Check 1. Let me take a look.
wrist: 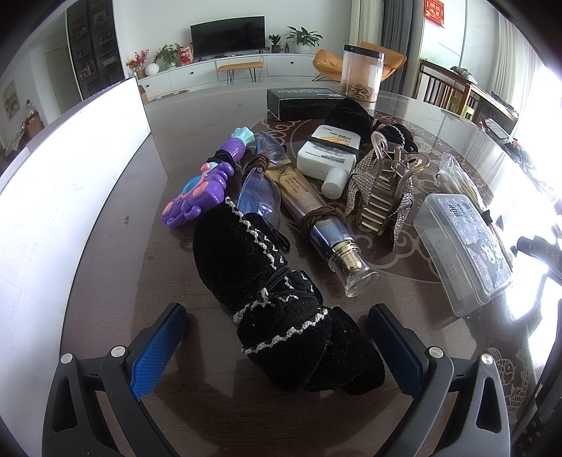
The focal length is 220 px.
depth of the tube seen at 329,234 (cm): 12.1
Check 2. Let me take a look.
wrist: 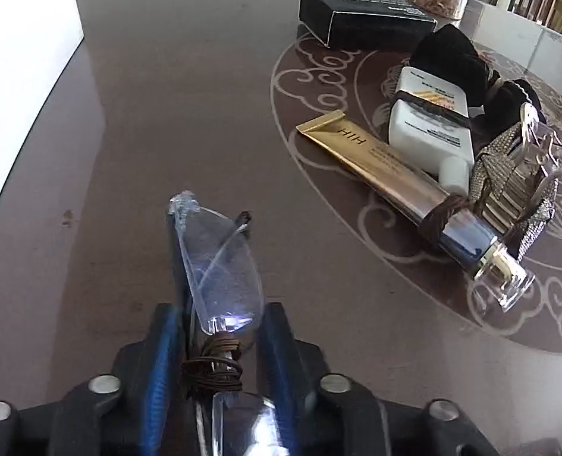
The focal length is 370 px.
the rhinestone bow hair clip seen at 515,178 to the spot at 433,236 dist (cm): 5.0
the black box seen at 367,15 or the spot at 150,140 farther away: black box seen at 367,15
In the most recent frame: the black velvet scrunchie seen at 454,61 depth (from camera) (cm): 20.9
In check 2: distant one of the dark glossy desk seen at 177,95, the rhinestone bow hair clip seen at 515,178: dark glossy desk
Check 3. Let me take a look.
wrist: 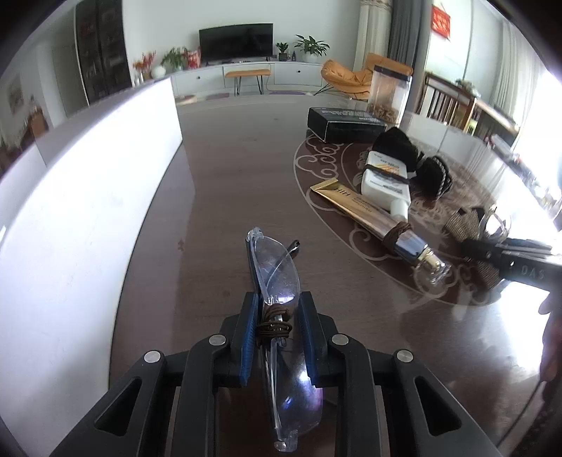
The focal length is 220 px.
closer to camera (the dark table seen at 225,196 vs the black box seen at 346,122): dark table
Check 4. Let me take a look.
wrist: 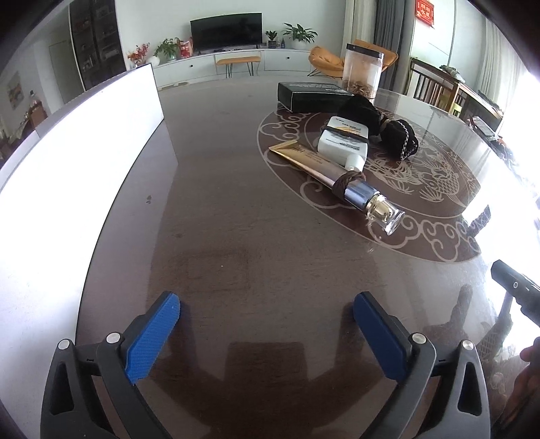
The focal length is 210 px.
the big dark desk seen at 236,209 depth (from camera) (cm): 15.5
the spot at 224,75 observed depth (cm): 201.4
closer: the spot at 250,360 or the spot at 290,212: spot at 250,360
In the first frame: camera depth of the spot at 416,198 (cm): 17.2
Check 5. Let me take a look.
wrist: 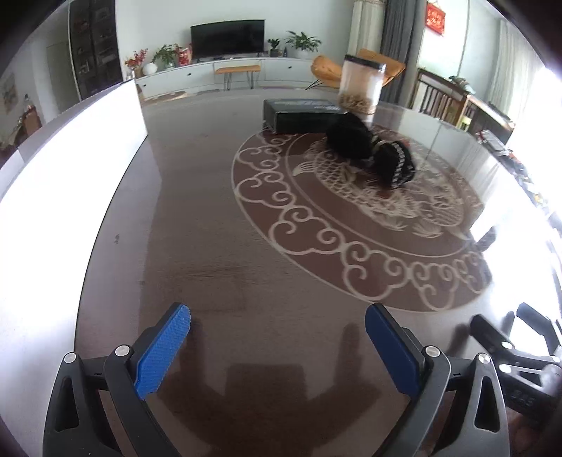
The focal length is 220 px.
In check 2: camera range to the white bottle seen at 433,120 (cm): 19.2
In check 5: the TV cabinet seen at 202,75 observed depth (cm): 190.4
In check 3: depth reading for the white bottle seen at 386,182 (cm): 18.1
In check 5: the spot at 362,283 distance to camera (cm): 14.3
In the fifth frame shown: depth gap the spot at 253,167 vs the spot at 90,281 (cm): 8.7
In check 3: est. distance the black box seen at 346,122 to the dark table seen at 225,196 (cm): 18.2
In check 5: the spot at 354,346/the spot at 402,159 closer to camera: spot at 354,346
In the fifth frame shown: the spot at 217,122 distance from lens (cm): 29.2
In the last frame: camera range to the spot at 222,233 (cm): 16.3
